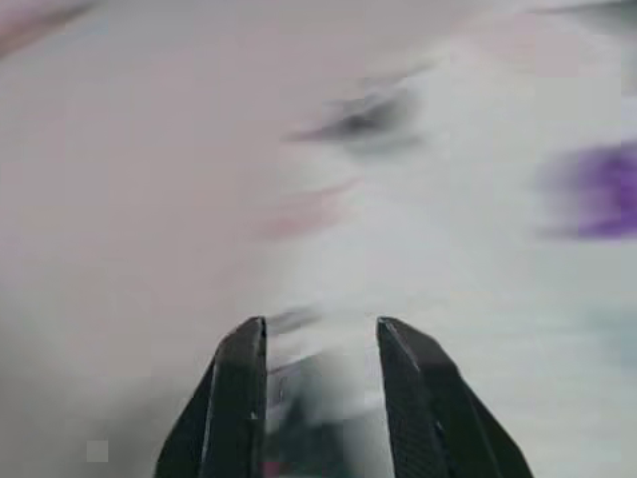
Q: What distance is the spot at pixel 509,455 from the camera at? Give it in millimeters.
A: 75 millimeters
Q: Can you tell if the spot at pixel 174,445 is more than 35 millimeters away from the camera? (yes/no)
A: yes
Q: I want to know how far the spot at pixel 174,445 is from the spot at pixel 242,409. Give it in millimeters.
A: 11 millimeters
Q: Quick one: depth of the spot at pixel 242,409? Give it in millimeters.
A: 77 millimeters
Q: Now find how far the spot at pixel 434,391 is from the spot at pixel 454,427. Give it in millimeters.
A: 7 millimeters
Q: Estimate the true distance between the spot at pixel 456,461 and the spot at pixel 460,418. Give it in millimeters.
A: 8 millimeters
